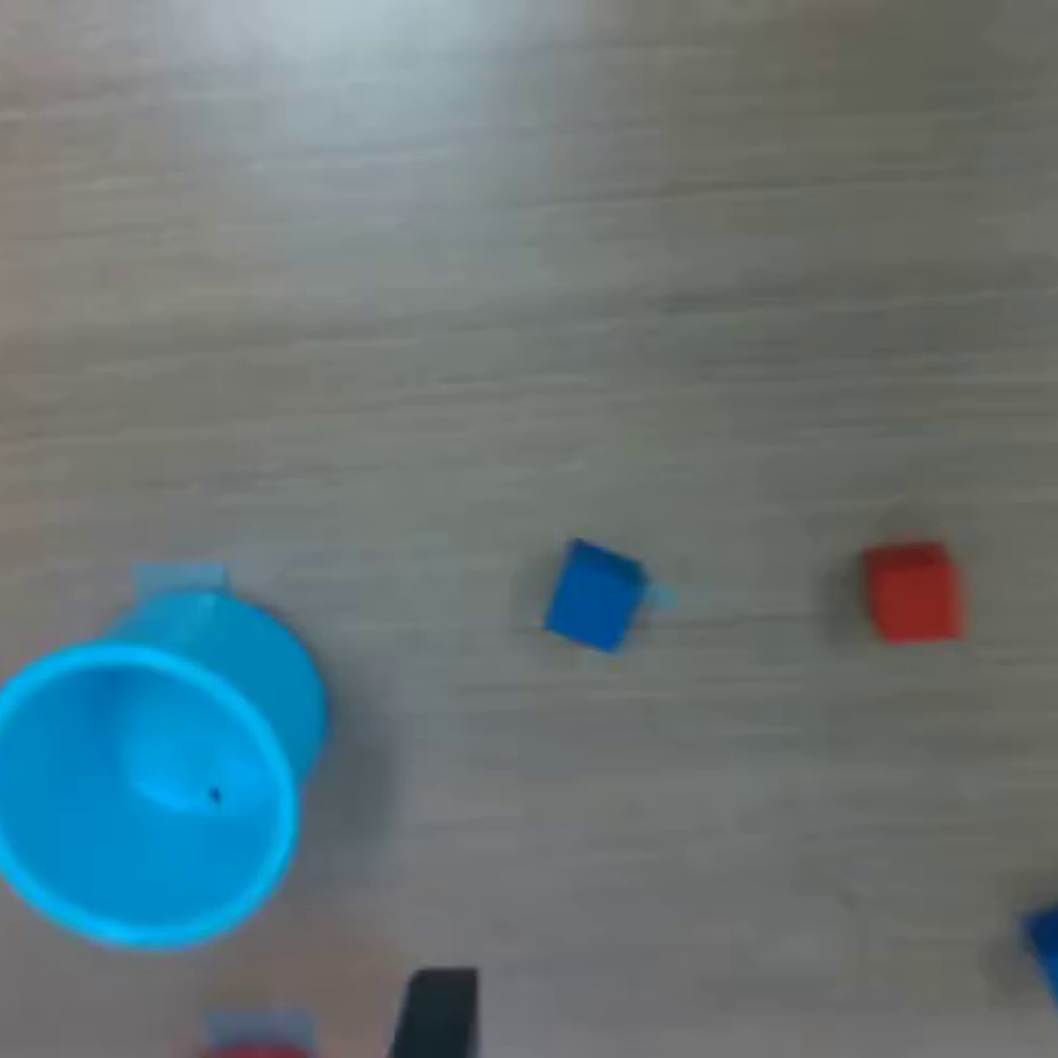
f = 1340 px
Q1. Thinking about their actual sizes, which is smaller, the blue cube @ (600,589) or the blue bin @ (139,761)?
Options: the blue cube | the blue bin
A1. the blue cube

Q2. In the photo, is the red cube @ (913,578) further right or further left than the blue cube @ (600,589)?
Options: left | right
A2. right

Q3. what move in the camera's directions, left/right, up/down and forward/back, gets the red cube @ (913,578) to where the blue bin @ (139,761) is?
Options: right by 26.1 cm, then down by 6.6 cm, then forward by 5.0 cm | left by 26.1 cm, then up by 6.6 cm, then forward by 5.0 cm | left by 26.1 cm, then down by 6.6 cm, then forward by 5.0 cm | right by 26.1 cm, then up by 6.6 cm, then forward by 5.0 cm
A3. left by 26.1 cm, then down by 6.6 cm, then forward by 5.0 cm

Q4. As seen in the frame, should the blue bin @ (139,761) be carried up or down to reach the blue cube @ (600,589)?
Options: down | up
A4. up

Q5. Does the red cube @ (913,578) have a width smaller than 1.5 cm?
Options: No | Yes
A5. No

